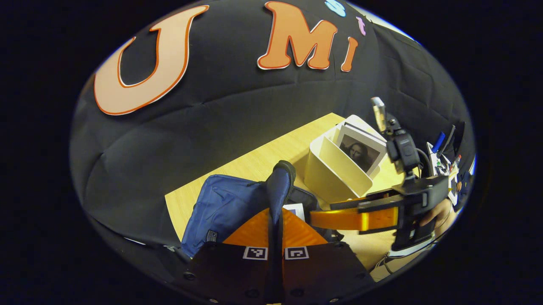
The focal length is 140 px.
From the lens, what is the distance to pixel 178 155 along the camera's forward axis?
0.354 m

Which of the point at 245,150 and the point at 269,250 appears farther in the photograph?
the point at 245,150

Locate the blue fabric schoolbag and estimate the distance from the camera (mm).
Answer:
(220, 207), 333 mm

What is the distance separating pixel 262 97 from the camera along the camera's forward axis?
15.76 inches

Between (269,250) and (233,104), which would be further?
(233,104)

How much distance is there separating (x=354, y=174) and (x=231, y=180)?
0.381 metres

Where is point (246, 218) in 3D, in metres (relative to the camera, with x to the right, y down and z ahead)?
(-0.062, 0.187, 0.313)

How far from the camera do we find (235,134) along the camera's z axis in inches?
18.17

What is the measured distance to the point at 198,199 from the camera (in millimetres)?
332

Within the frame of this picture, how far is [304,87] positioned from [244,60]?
317 mm

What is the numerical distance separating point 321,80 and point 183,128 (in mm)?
603

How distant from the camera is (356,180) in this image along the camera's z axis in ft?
1.182

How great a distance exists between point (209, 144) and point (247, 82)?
0.817 feet

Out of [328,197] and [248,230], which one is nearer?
[248,230]

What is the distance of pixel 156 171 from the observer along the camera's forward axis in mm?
321

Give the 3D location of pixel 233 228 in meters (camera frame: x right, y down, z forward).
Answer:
(-0.096, 0.216, 0.291)

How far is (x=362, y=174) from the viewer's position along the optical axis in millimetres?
333

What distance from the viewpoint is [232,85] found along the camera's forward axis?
0.306 meters
